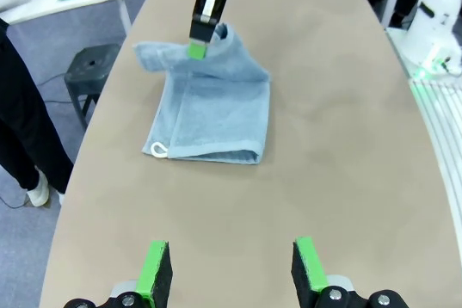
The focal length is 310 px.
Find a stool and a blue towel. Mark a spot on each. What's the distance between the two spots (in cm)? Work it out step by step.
Stool: at (88, 73), depth ≈ 128.8 cm
Blue towel: at (212, 116), depth ≈ 50.0 cm
Difference in the image plane ≈ 72.2 cm
Depth difference = 128.8 - 50.0 = 78.8 cm
Distance = sqrt(difference in the image plane^2 + depth difference^2) = sqrt(72.2^2 + 78.8^2) = 106.9 cm
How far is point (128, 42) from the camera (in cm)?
63.2
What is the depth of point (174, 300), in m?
0.357
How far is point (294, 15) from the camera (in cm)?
65.6
